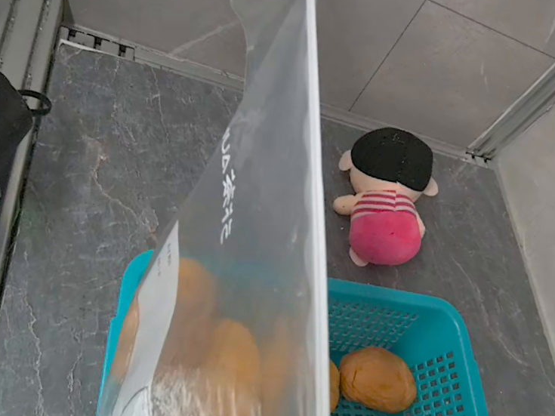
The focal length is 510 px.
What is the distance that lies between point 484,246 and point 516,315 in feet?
0.36

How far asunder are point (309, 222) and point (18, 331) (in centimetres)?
43.8

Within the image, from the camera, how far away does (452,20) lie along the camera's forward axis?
73.5cm

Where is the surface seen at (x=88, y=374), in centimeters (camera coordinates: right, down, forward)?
(-16.5, 14.0, 46.3)

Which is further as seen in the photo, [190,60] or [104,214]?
[190,60]

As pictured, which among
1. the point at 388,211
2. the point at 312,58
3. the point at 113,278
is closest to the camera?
the point at 312,58

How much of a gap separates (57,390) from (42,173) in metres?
0.21

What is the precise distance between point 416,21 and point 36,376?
629 millimetres

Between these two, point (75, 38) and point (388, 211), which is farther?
point (75, 38)

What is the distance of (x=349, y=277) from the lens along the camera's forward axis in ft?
2.06

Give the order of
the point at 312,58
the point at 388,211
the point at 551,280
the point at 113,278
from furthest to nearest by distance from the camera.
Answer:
the point at 551,280 > the point at 388,211 > the point at 113,278 > the point at 312,58

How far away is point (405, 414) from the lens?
53.4 cm

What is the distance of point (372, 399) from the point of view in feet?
1.65

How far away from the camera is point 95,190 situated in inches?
22.07

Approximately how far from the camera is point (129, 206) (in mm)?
566

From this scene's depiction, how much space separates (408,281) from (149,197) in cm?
34.2

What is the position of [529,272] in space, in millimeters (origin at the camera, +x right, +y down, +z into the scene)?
(415, 99, 784)

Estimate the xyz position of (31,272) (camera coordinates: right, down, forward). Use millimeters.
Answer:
(-223, 58, 493)

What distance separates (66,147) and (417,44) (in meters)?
0.50

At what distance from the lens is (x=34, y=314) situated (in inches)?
18.69

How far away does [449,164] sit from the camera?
828 millimetres

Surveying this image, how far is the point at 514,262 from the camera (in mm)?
768

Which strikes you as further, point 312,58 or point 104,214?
point 104,214
